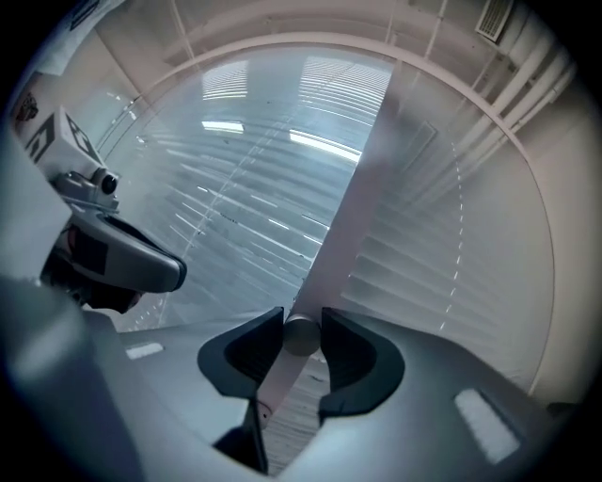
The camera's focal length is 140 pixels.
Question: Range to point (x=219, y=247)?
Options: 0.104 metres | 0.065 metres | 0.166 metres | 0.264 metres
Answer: 0.166 metres

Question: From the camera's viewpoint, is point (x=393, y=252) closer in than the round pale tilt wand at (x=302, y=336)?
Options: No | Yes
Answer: No

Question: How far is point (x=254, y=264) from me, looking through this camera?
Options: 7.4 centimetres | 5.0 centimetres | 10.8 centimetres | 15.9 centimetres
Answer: 15.9 centimetres

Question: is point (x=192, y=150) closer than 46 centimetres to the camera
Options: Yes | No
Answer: Yes

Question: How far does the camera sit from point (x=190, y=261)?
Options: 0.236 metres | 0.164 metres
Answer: 0.164 metres

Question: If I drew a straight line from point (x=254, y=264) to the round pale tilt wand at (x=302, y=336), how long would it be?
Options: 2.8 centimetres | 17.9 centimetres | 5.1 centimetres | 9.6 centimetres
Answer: 9.6 centimetres

